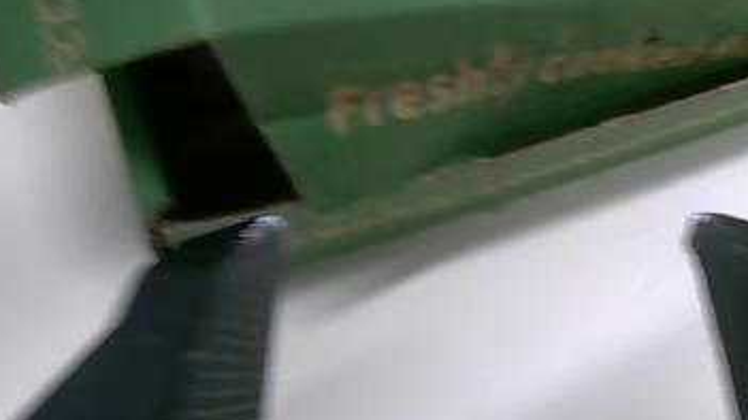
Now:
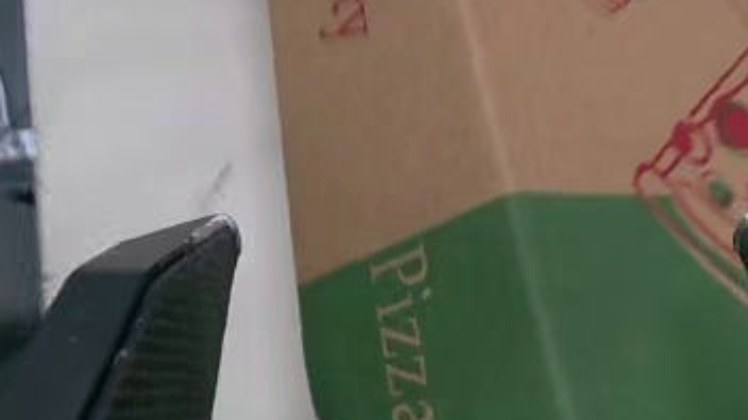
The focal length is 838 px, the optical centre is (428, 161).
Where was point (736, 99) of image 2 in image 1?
out of view
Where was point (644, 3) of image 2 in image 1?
out of view
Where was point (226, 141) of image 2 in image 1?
out of view
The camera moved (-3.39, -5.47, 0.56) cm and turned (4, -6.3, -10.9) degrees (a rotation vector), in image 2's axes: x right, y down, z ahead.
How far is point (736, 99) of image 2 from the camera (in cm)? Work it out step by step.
Match in image 1: out of view, so can't triangulate
Depth by eye ≈ 16.0 cm
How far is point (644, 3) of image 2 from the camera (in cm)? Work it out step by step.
Match in image 1: out of view, so can't triangulate
Depth by eye ≈ 16.6 cm
